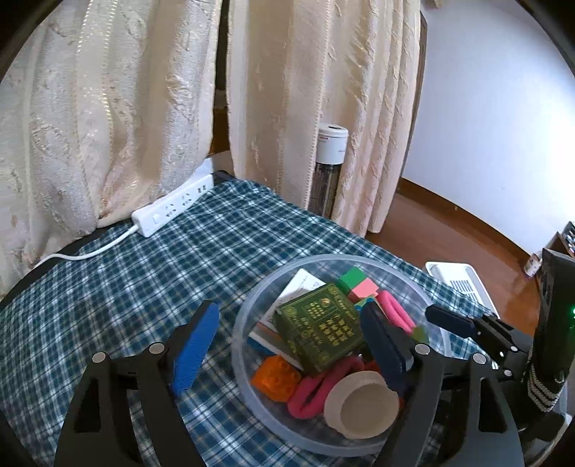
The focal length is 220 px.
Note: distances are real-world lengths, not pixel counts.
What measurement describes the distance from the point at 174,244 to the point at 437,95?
2.610 meters

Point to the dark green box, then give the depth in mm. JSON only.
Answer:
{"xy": [320, 334], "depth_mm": 165}

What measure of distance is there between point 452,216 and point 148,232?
2706mm

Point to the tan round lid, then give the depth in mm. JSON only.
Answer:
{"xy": [363, 406], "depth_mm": 127}

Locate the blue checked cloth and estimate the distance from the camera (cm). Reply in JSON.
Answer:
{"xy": [126, 287], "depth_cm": 24.0}

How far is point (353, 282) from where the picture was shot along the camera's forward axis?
0.776ft

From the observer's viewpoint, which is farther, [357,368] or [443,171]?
[443,171]

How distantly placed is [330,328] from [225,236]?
230mm

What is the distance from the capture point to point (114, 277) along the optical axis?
25.3 cm

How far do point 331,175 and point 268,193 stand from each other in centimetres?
26.9

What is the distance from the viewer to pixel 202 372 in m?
0.179

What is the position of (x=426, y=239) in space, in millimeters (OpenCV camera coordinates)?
(1187, -27, 1631)

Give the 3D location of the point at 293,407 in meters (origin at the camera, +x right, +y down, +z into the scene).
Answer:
(0.005, 0.138, 0.148)

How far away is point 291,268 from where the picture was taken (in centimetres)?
25.1

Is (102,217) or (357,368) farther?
(102,217)

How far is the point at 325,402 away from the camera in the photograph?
0.144 m

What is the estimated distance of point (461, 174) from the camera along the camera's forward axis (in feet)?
5.741

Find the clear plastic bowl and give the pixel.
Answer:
[252, 388]

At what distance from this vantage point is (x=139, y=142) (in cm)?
32.0

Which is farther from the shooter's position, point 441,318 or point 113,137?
point 113,137

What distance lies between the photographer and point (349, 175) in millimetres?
831
